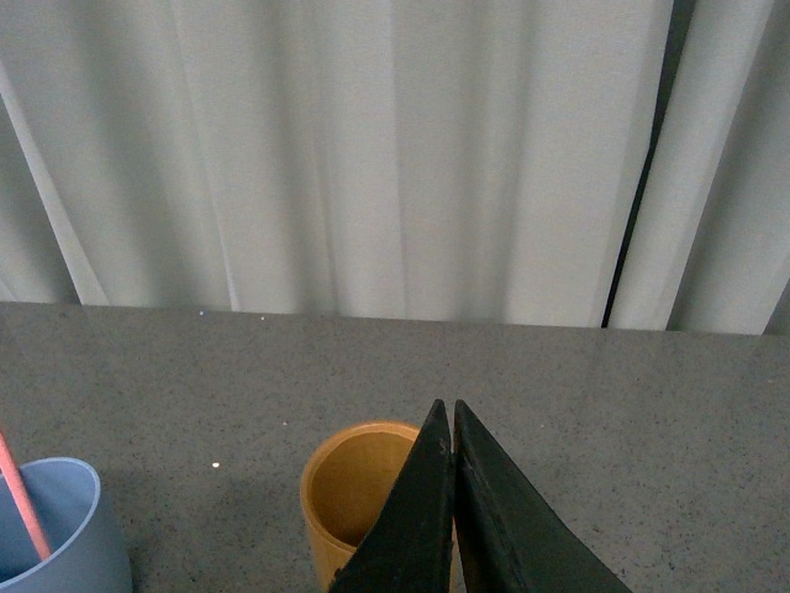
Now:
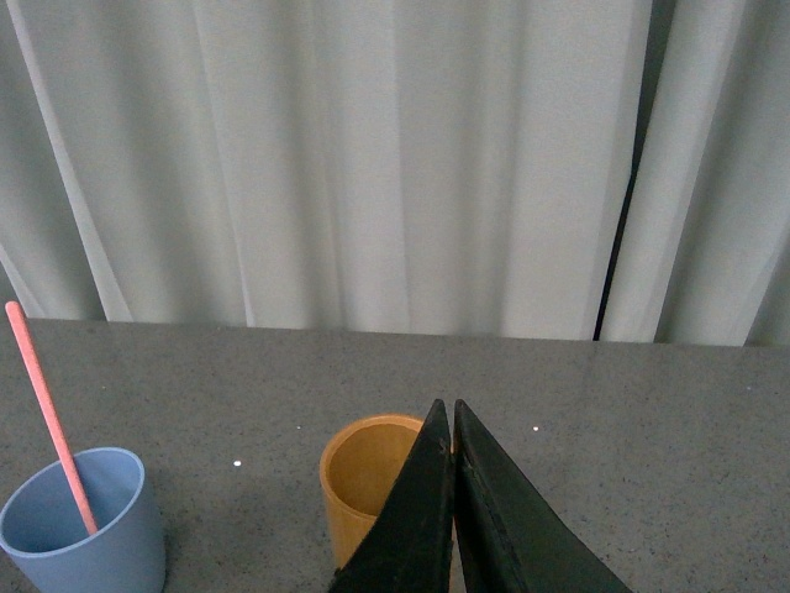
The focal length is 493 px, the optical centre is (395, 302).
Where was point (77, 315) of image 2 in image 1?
[48, 298]
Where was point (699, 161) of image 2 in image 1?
[726, 133]
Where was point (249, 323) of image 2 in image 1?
[234, 307]
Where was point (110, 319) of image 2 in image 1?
[84, 302]
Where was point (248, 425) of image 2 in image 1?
[230, 421]
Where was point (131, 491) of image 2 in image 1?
[87, 504]
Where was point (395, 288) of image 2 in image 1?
[390, 271]
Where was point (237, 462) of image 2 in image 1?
[216, 463]
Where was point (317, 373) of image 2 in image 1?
[306, 363]
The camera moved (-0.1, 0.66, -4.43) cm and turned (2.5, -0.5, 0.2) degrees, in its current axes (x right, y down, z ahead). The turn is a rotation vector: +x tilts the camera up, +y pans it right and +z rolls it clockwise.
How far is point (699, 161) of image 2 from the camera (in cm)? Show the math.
In image 1: (726, 133)
Lens distortion: small
Without the rotation = (726, 133) rotated by (-2.5, 0.5, -0.2) degrees = (727, 155)
Shift in x = 727 - 699 = 28 px
Pixels from centre = 727 - 395 = 332 px
Depth = (focal length × move right - pixels from centre × move ahead) / shift = (493 × (-0.1) - 332 × (-4.43)) / 28 = (-49.3 - (-1470.76)) / 28 = 1421.46 / 28 = 50.8 cm
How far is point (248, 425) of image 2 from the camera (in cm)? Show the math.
In image 1: (230, 421)
Lens distortion: small
Without the rotation = (230, 421) rotated by (-2.5, 0.5, -0.2) degrees = (233, 444)
Shift in y = 444 - 425 = 19 px
Pixels from centre = 444 - 302 = 142 px
Depth = (focal length × move down - pixels from centre × move ahead) / shift = (493 × 0.66 - 142 × (-4.43)) / 19 = (325.38 - (-629.06)) / 19 = 954.44 / 19 = 50.2 cm
